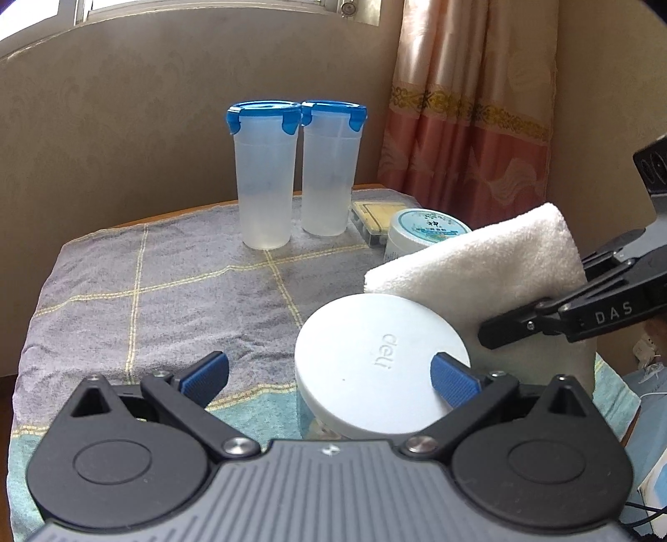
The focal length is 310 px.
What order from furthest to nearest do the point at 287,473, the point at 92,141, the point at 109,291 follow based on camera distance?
the point at 92,141 > the point at 109,291 > the point at 287,473

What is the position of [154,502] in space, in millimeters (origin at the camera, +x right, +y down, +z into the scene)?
(-28, 36, 34)

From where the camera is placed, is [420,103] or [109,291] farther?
[420,103]

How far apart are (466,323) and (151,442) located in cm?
18.9

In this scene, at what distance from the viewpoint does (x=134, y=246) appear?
1.128 ft

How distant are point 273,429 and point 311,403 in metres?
0.068

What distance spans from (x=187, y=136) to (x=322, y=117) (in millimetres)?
391

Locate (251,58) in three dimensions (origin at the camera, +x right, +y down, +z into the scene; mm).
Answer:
(-162, -460, 506)

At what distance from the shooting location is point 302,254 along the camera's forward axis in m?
0.364

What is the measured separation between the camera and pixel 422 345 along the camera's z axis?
0.170 meters

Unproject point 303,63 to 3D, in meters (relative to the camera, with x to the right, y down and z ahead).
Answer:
(-0.058, -0.479, 0.559)

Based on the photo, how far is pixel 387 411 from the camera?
0.136m

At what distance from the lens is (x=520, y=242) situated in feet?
0.493

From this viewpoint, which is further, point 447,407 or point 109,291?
point 109,291

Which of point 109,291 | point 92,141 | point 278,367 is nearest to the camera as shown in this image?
point 278,367

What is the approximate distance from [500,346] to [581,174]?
1003mm

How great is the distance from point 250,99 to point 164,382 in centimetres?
64.1

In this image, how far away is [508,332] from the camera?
0.168m

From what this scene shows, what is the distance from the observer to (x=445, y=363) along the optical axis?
128 mm

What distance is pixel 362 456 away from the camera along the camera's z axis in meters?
0.052

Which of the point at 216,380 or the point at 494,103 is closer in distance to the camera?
the point at 216,380

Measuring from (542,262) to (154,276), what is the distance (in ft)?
1.167

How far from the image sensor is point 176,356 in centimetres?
22.4
